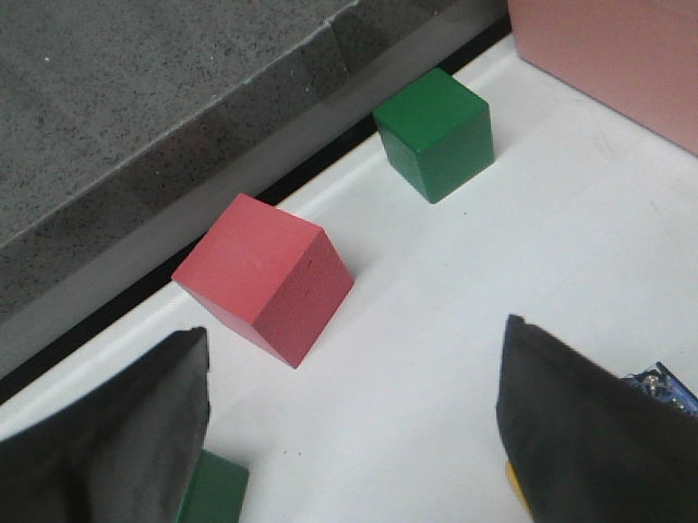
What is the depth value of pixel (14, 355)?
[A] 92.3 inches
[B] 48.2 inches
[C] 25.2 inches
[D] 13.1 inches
D
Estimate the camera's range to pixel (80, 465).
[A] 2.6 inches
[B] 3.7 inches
A
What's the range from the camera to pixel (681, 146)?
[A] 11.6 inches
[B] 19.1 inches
A
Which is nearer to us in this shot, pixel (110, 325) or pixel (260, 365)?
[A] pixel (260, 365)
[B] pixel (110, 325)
A
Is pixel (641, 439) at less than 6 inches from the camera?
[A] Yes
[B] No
A
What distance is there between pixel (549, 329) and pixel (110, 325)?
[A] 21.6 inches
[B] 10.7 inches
B
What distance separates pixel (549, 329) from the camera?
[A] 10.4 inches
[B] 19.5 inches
A
